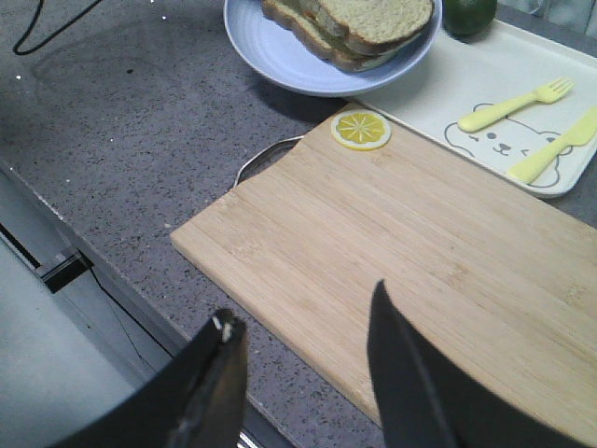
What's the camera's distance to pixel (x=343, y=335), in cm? Looks like 31.1 cm.
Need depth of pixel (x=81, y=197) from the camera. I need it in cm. Its depth is about 40.4 cm.
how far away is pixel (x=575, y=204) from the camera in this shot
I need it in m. Estimated at 0.417 m.
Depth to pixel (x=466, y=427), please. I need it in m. Its depth is about 0.065 m.
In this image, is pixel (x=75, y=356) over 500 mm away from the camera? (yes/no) yes
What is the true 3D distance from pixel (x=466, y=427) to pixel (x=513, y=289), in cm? Close to 30.5 cm.
